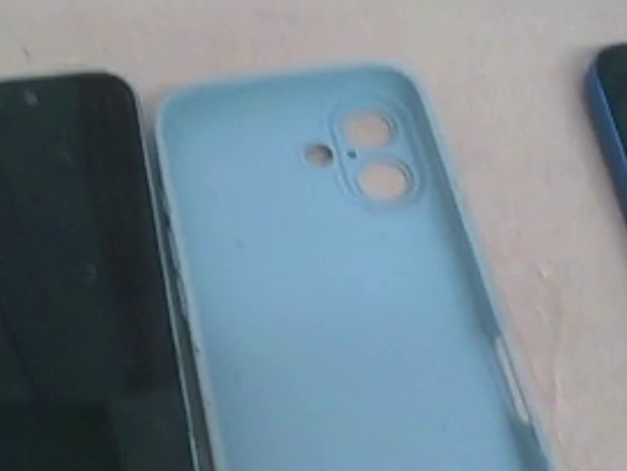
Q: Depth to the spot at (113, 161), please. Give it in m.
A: Somewhere near 0.230 m.
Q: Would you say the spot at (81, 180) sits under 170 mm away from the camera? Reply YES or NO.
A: NO.
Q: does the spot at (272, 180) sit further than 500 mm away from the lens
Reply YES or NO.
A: NO.
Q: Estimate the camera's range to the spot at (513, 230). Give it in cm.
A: It's roughly 24.5 cm from the lens.
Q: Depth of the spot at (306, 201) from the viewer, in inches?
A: That's 9.3 in.
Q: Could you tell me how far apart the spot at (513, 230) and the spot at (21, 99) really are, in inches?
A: I get 5.3 in.
